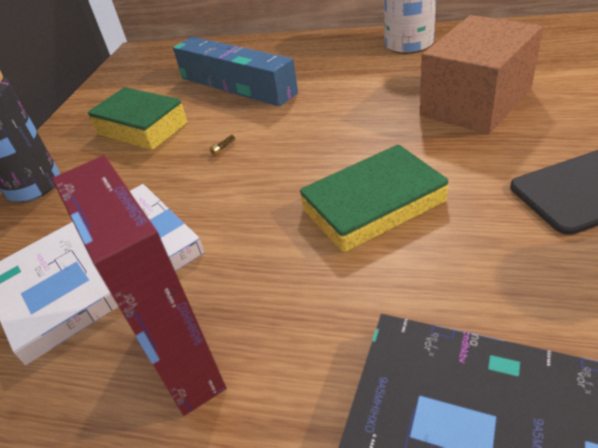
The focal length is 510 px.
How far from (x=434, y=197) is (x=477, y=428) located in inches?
8.57

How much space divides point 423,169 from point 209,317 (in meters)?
0.233

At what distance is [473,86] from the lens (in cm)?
51.6

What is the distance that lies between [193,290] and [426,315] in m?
0.191

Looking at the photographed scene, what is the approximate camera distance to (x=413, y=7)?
0.650m

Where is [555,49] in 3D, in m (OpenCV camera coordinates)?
(0.321, -0.218, 0.650)

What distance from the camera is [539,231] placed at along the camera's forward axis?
0.432m

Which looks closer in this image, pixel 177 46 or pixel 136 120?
pixel 136 120

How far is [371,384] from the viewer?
0.322 m

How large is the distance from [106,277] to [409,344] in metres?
0.198

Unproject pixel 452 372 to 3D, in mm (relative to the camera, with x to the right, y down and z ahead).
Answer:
(95, 93, 321)

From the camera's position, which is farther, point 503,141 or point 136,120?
point 136,120

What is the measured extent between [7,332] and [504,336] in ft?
1.241

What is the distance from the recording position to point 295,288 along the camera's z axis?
419 millimetres

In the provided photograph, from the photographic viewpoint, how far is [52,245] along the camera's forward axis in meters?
0.472

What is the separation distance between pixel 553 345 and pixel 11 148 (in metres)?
0.521

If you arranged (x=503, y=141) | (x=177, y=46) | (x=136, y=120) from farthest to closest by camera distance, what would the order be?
(x=177, y=46), (x=136, y=120), (x=503, y=141)

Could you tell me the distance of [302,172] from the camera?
534 mm

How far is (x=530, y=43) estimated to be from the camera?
53.0 cm

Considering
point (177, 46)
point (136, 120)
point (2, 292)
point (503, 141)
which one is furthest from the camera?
point (177, 46)

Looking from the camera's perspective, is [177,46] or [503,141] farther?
[177,46]

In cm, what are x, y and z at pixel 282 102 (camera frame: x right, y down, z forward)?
(-2.1, -15.3, 63.9)

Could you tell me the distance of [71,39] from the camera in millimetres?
808
